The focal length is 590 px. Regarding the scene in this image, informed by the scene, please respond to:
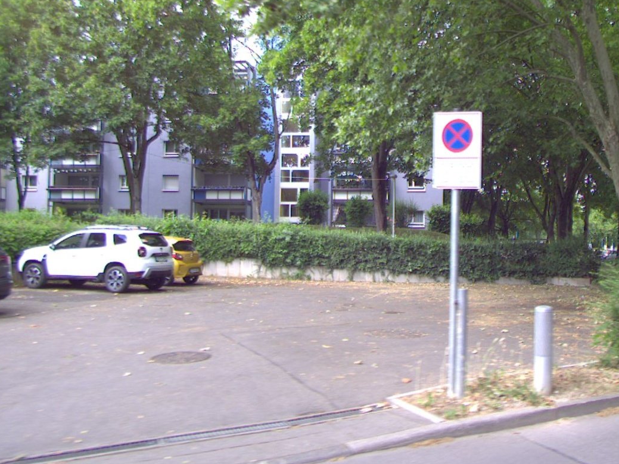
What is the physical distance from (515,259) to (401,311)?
10.0 metres

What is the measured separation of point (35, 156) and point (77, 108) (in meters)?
2.97

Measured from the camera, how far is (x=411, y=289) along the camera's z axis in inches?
635

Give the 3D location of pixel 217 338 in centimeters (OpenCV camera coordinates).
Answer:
(-129, 146, 844)

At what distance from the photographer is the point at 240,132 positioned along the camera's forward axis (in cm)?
2888

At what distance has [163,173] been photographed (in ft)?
159

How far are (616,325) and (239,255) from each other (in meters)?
17.5

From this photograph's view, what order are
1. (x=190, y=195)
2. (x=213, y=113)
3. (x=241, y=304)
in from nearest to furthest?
(x=241, y=304), (x=213, y=113), (x=190, y=195)

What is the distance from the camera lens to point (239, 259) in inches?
892

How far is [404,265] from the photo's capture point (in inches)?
810

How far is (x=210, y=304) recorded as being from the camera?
12.3m

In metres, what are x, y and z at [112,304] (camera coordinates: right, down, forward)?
(-3.95, 1.41, 12.19)

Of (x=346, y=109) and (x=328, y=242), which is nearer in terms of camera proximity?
(x=346, y=109)

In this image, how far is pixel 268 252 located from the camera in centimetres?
2211

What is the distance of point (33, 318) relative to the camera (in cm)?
1025

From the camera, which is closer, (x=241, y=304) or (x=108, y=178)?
(x=241, y=304)

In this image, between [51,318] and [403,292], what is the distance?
333 inches

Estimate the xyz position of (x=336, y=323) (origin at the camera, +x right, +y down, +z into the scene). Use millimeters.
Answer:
(480, 1469, 9807)

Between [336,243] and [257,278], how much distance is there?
316 centimetres

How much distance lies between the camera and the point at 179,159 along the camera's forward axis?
48.3m

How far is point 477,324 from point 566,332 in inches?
57.0

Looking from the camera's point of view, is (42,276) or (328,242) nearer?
(42,276)

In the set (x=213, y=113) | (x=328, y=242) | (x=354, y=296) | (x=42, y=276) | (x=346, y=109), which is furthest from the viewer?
(x=213, y=113)
